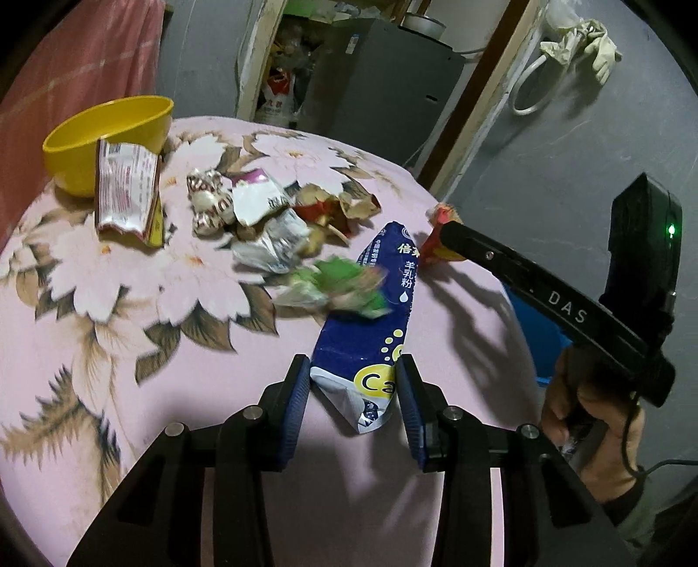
### What's the distance from my viewpoint to the blurred green wrapper seen at (336, 288)?
Options: 0.130 m | 0.335 m | 0.208 m
0.130 m

### Distance from camera to the blue milk-powder packet seen at (375, 332): does it exceed 0.22 m?
Options: No | Yes
No

### Depth reading at the floral pink tablecloth seen at (131, 393)?
Options: 0.427 m | 0.140 m | 0.081 m | 0.245 m
0.081 m

### Tell me the distance from the viewpoint to the spot at pixel (313, 255).
Options: 0.377 m | 0.181 m
0.181 m

